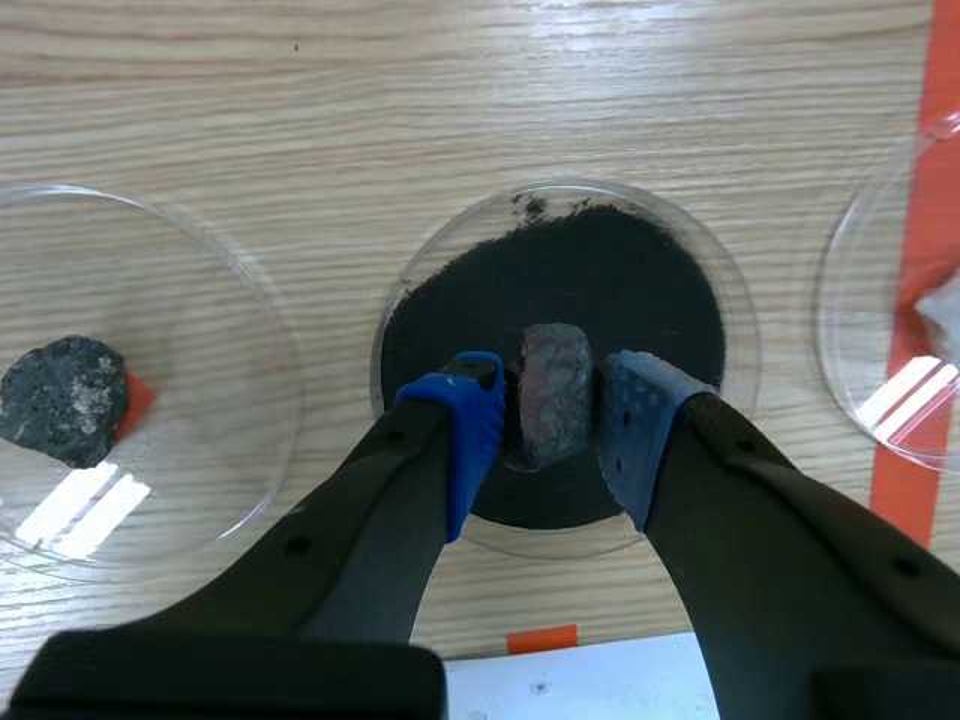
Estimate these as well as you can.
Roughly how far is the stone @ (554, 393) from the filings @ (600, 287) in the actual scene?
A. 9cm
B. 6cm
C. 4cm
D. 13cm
C.

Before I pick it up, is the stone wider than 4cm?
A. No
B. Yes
A.

